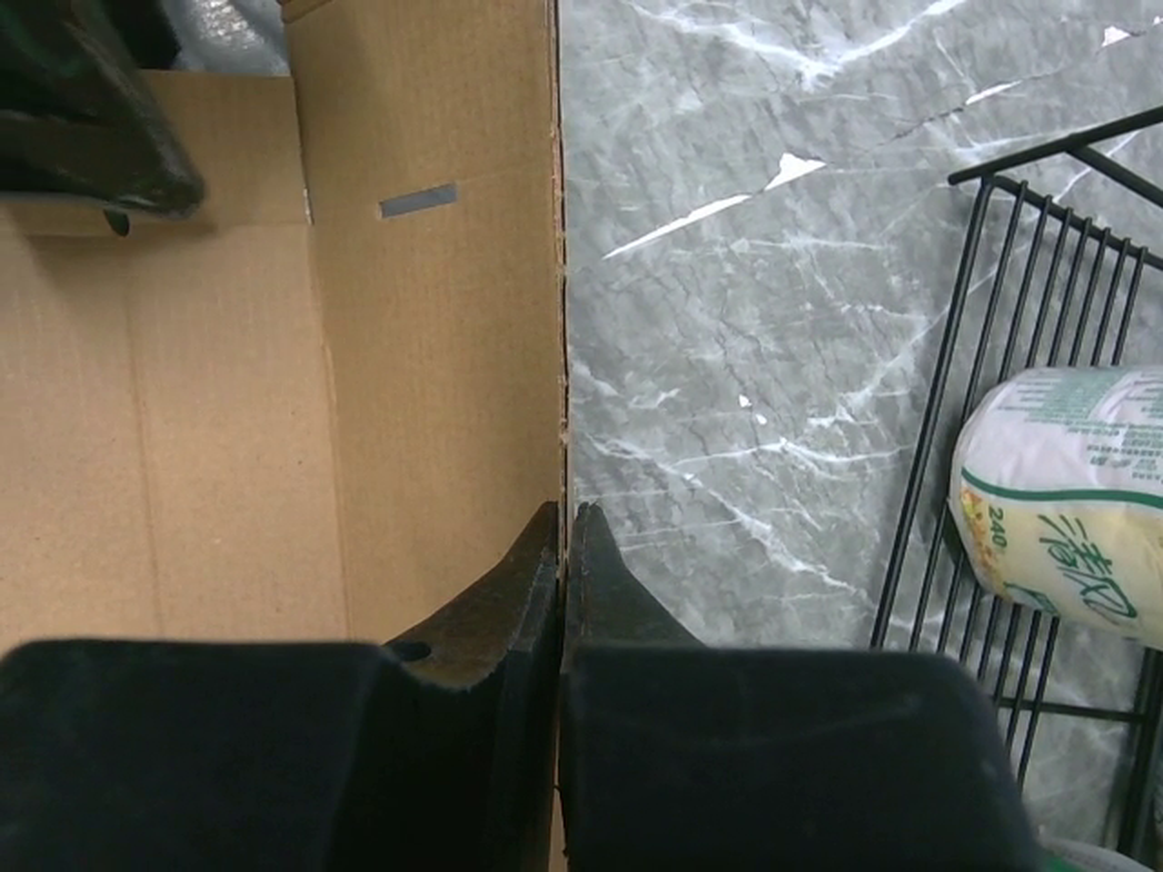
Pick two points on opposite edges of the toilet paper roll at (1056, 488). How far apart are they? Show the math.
True size ~ 9.2 cm
Opposite edges: (1056, 369), (1056, 614)
Size in the image = 614 - 369 = 245 px
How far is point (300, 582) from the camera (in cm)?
21.1
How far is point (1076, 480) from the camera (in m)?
0.238
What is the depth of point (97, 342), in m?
0.189
